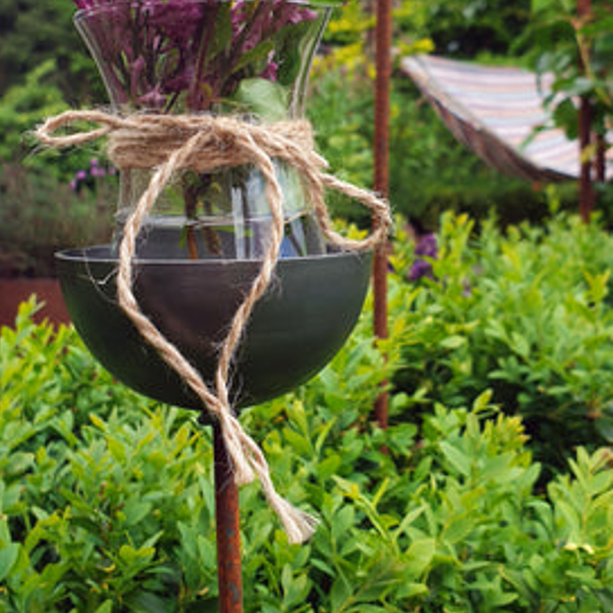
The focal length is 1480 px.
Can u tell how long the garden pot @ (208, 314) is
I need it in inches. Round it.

4 inches

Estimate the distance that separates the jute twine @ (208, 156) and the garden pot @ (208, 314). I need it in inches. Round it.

2 inches

